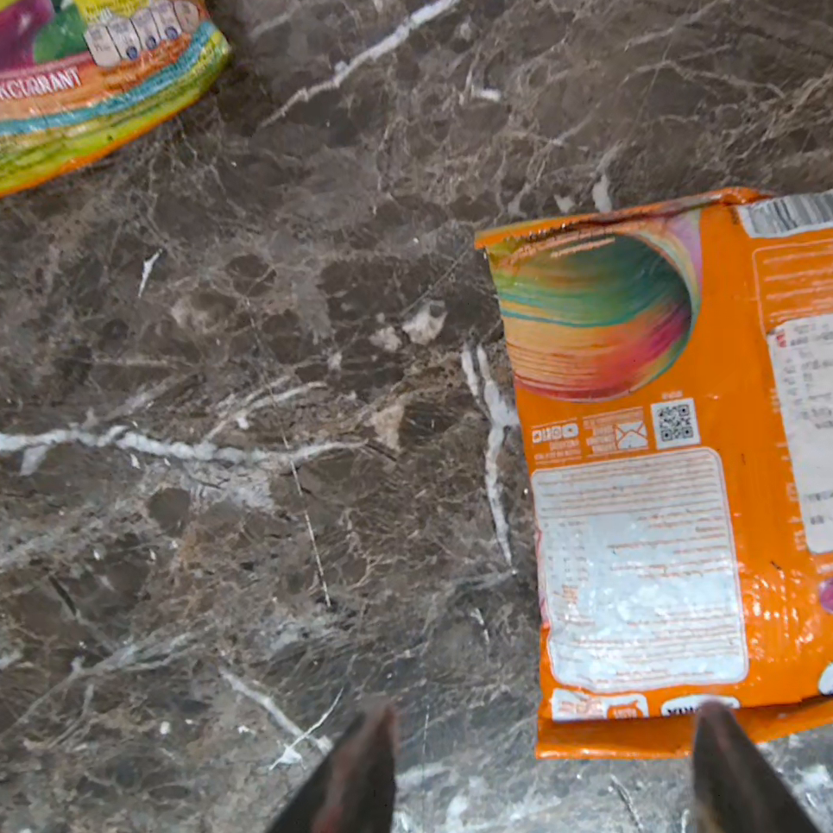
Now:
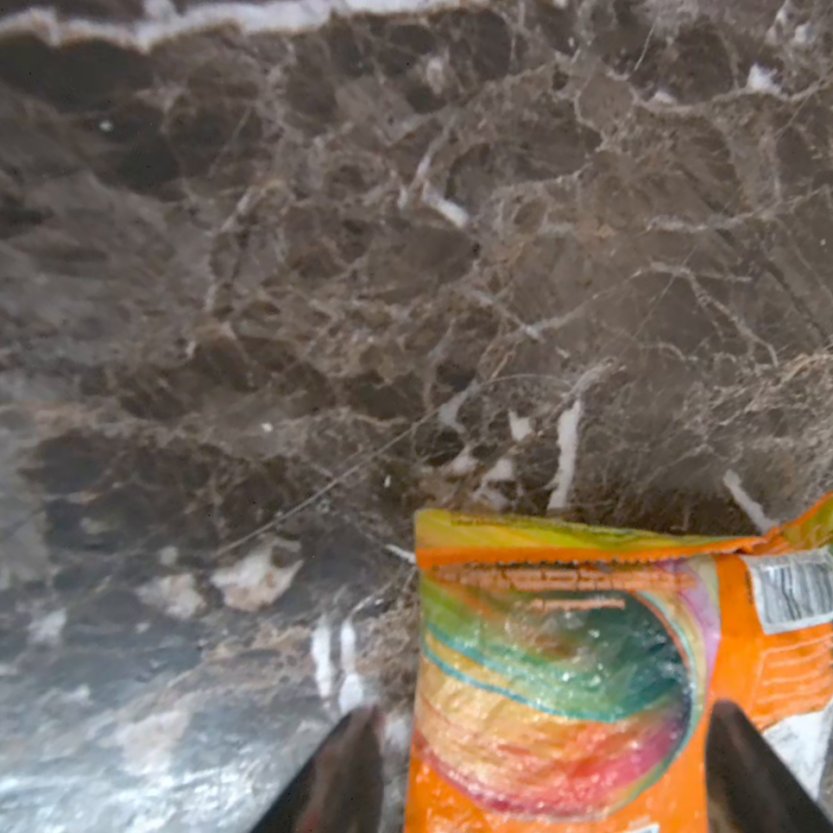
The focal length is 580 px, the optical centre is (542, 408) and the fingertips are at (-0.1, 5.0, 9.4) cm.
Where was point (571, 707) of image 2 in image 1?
[591, 316]
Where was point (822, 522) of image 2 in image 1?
out of view
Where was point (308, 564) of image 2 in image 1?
[450, 313]
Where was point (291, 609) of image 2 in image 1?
[446, 341]
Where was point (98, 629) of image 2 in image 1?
[355, 360]
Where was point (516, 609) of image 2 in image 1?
[538, 261]
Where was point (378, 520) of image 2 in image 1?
[485, 281]
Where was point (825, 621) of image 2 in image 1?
[830, 227]
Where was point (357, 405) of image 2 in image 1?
[459, 216]
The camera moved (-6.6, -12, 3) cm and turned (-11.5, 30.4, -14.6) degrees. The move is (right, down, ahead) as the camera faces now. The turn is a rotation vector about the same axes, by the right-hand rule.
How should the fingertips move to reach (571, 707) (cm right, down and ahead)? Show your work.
In image 1: (591, 316)
Lens distortion: small
With the camera's turn undone = (591, 316) rotated by (11.5, -30.4, 14.6) degrees = (304, 149)
Disparity in y = 149 − 707 = -558 px
Pixels from centre = 149 − 408 = -259 px
Depth = (focal length × move down − pixels from centre × move ahead) ÷ disparity = (580 × (-12) − (-259) × 3) ÷ (-558) = (-6960 − (-777)) ÷ (-558) = -6183 ÷ (-558) = 11.1 cm
Right of the camera ≈ 0.6 cm
Down from the camera ≈ 5.4 cm
From the fingertips = (right, down, depth) − fingertips = (0.6, 5.4, 11.1) − (-0.1, 5.0, 9.4) = (0.7, 0.4, 1.7) cm
Between the fingers? maybe
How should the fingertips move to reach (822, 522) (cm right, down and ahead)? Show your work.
In image 1: out of view, so can't triangulate
Depth by eye ≈ 16.4 cm
Right of the camera ≈ 7.9 cm
Down from the camera ≈ 3.0 cm
From the fingertips = (right, down, depth) − fingertips = (7.9, 3.0, 16.4) − (-0.1, 5.0, 9.4) = (8.0, -2.0, 7.0) cm
Between the fingers? no
